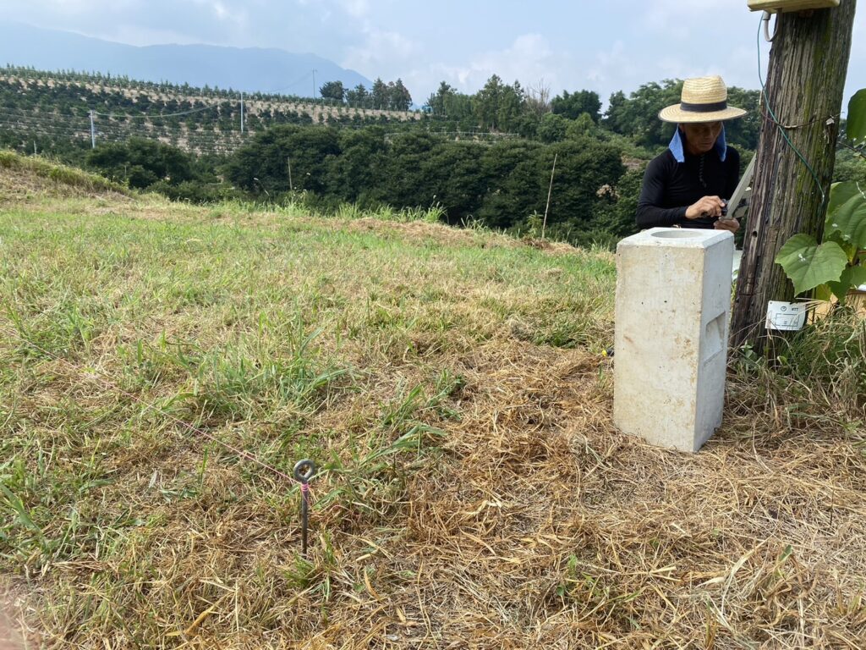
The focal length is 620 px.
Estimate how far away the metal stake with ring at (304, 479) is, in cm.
171.3
